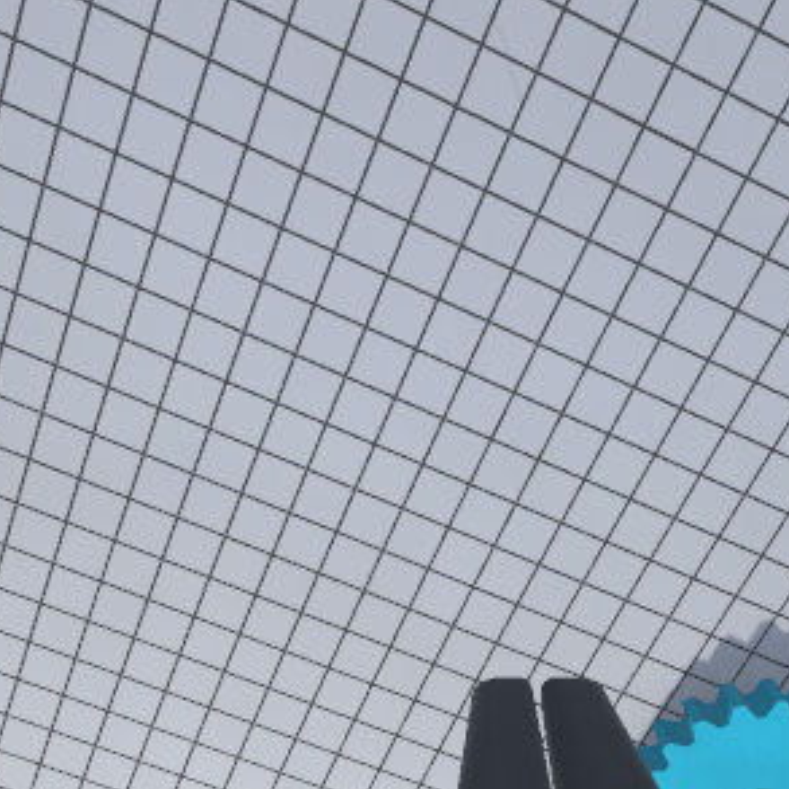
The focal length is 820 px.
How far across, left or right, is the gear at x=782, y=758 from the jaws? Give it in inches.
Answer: right: 2.3 in
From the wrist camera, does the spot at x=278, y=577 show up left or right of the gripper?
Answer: left
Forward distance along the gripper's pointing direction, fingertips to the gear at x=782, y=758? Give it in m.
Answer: approx. 0.058 m
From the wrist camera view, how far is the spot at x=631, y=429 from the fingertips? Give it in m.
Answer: approx. 0.073 m
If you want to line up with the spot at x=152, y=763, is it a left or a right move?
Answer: left
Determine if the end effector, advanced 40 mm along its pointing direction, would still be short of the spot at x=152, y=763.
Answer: yep
